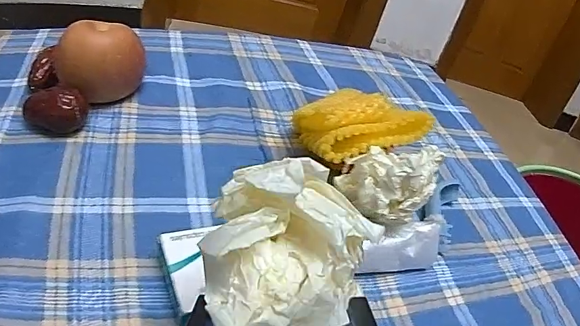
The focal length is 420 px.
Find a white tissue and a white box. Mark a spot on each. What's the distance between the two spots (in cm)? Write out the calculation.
White tissue: pixel (283, 262), depth: about 11.1 cm
White box: pixel (181, 255), depth: about 20.5 cm
Offset across the image: about 5.4 cm
Depth offset = 20.5 - 11.1 = 9.4 cm
Total distance = sqrt(offset across the image^2 + depth offset^2) = sqrt(5.4^2 + 9.4^2) = 10.8 cm
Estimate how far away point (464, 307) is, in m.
0.252
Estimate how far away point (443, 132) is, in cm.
41.2
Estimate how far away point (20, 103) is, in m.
0.287
